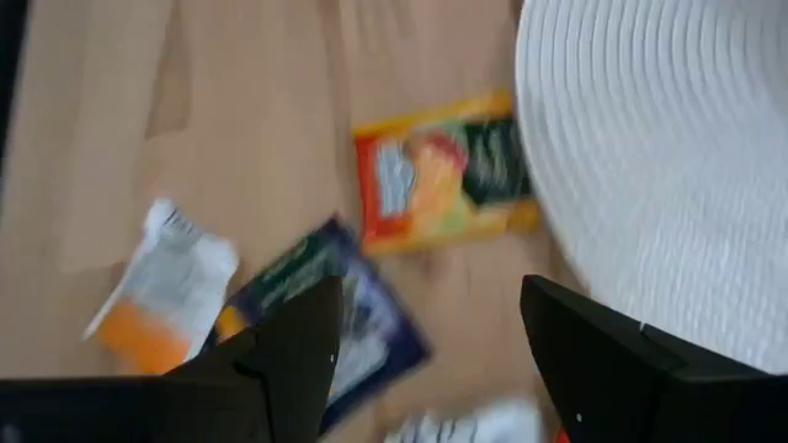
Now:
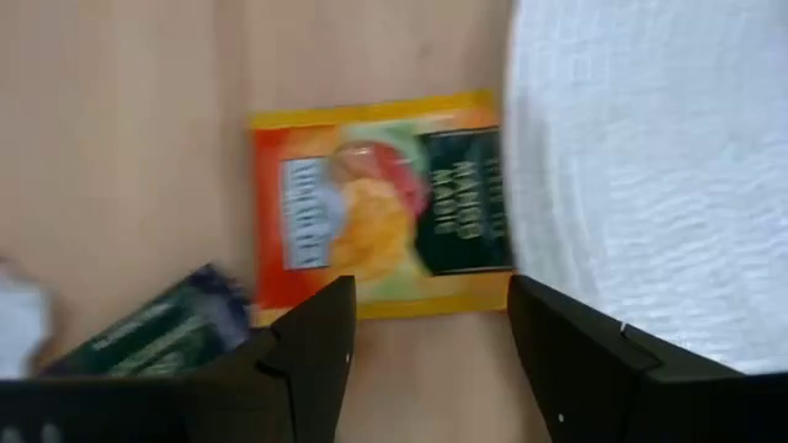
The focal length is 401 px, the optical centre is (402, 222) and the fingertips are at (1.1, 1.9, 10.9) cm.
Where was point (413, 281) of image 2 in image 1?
[465, 218]
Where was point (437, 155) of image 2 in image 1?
[473, 135]
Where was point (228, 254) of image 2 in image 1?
[344, 210]
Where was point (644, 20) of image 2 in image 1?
[606, 40]
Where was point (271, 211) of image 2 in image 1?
[369, 182]
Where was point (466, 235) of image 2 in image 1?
[497, 182]
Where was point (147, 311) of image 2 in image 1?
[293, 252]
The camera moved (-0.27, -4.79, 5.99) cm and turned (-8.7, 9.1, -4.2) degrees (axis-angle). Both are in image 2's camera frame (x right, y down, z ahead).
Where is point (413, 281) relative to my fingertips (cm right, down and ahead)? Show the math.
Match in image 1: (465, 218)
Lens distortion: small
Without the rotation = (465, 218) rotated by (8.7, -9.1, 4.2) degrees = (403, 159)
Parallax in y = 159 - 281 = -122 px
Pixels from centre = 159 - 222 = -63 px
Depth = (focal length * move down - pixels from centre * move ahead) / parallax = (401 * (-4.79) - (-63) * 5.99) / (-122) = (-1920.79 - (-377.37)) / (-122) = -1543.42 / (-122) = 12.7 cm
Right of the camera = (x - centre x) * depth / focal length = (413 - 402) * 12.7 / 401 = 0.3 cm
Down from the camera = (y - centre y) * depth / focal length = (281 - 222) * 12.7 / 401 = 1.9 cm
Offset = (right, down, depth) - fingertips = (0.3, 1.9, 12.7) - (1.1, 1.9, 10.9) = (-0.8, 0.0, 1.8) cm
Would the fingertips close on that exact spot? no
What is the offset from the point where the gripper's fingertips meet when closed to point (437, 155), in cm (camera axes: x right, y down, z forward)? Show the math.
Match in image 1: (473, 135)
Lens distortion: small
Without the rotation = (473, 135) rotated by (8.7, -9.1, 4.2) degrees = (419, 74)
Parallax in y = 74 - 155 = -81 px
Pixels from centre = 74 - 222 = -148 px
Depth = (focal length * move down - pixels from centre * move ahead) / parallax = (401 * (-4.79) - (-148) * 5.99) / (-81) = (-1920.79 - (-886.52)) / (-81) = -1034.27 / (-81) = 12.8 cm
Right of the camera = (x - centre x) * depth / focal length = (437 - 402) * 12.8 / 401 = 1.1 cm
Down from the camera = (y - centre y) * depth / focal length = (155 - 222) * 12.8 / 401 = -2.1 cm
Offset = (right, down, depth) - fingertips = (1.1, -2.1, 12.8) - (1.1, 1.9, 10.9) = (0.0, -4.0, 1.9) cm
Would the fingertips close on that exact spot? no
